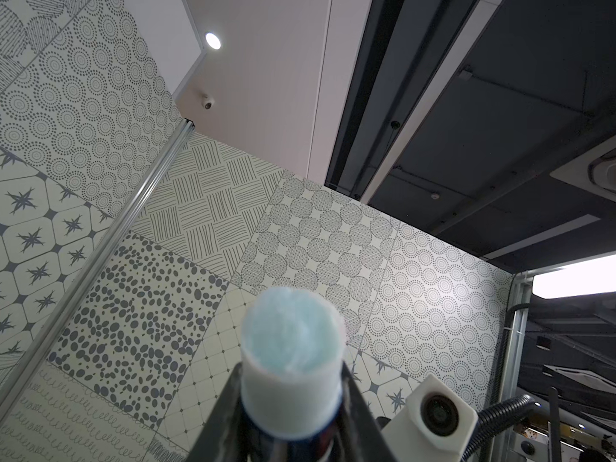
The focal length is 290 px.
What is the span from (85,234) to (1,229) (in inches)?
7.57

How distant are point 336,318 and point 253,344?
0.019 meters

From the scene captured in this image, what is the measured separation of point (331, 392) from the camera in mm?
66

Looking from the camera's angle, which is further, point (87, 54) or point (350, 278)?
point (350, 278)

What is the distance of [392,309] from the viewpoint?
29.99 inches

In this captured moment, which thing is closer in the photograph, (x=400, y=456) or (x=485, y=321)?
(x=400, y=456)

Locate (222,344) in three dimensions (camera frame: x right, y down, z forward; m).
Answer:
(-0.210, 0.256, 0.701)

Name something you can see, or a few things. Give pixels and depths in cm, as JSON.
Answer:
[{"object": "glue stick", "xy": [291, 365], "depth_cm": 6.0}]

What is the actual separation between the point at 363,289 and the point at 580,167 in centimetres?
204.3

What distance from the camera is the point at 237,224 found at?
793 millimetres

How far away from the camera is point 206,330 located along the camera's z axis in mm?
708

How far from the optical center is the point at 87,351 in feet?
2.224

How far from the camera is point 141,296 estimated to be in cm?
72.2

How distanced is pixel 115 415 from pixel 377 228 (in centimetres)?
76.3

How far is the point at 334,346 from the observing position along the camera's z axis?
0.206ft

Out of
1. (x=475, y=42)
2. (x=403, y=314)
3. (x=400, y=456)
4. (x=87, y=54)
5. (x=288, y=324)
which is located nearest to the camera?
(x=288, y=324)

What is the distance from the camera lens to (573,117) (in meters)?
2.395

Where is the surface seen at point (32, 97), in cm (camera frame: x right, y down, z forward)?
(-46.4, -21.0, 44.1)
